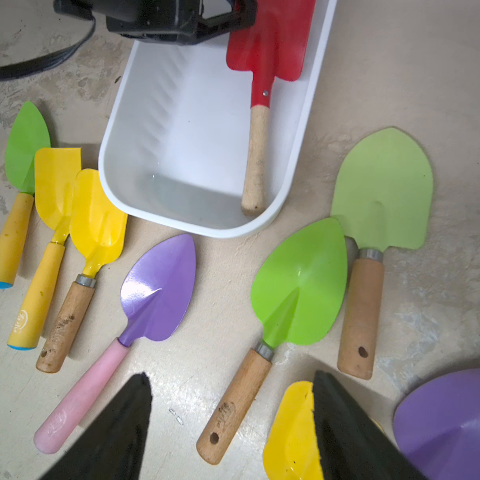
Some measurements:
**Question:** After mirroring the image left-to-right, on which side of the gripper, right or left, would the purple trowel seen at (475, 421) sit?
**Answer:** left

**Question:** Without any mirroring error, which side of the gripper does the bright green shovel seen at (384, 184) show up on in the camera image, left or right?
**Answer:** right

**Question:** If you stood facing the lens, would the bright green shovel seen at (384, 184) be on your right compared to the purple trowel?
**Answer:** yes

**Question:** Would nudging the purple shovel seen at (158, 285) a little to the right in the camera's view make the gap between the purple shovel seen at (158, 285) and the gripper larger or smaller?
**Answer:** smaller

